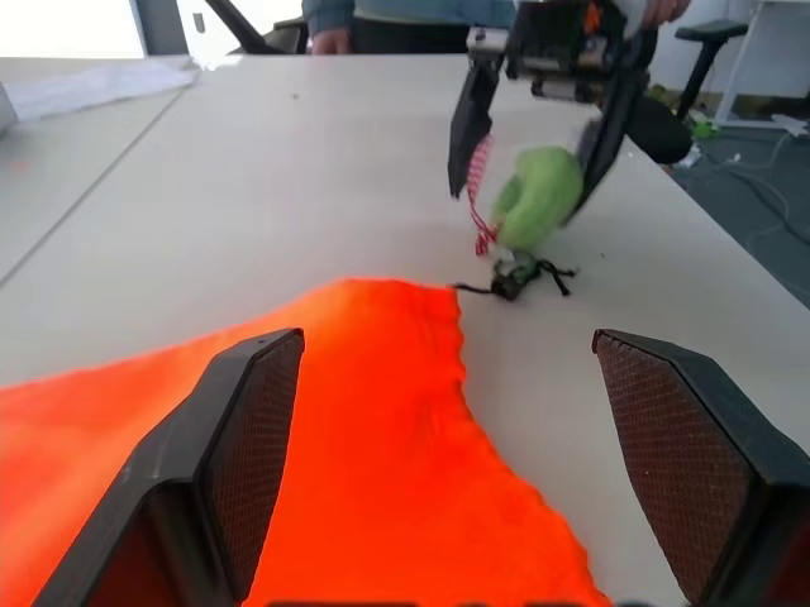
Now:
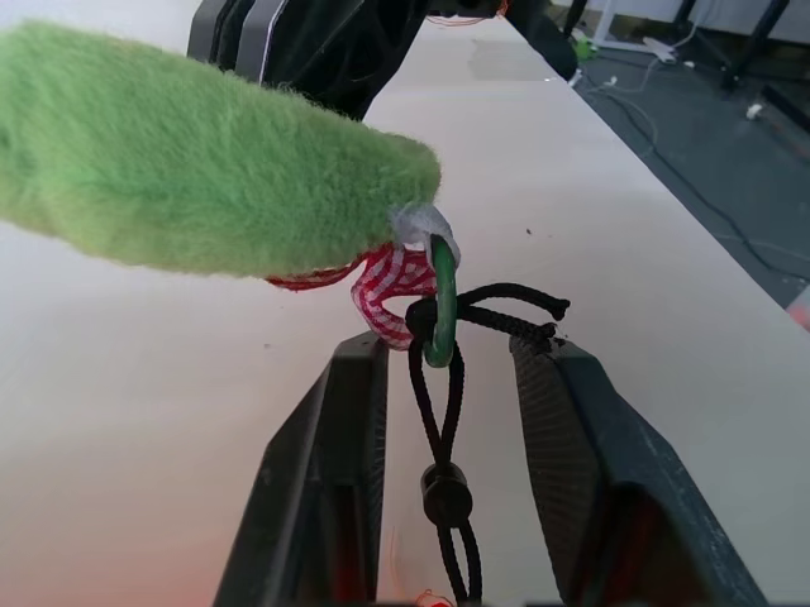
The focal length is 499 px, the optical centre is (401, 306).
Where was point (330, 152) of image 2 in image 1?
moved
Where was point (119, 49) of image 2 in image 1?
moved
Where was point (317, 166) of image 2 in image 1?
moved
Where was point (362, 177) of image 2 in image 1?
moved
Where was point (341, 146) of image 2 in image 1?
moved
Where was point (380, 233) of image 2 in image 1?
moved
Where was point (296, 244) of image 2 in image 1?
moved
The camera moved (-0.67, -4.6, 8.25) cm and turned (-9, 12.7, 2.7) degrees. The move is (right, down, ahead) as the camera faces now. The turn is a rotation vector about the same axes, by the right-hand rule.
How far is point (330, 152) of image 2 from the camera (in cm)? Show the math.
Same point in image 1: it moved, so can't triangulate
Estimated depth ~ 6.2 cm
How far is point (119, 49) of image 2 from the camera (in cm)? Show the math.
Same point in image 1: it moved, so can't triangulate
Estimated depth ~ 5.6 cm
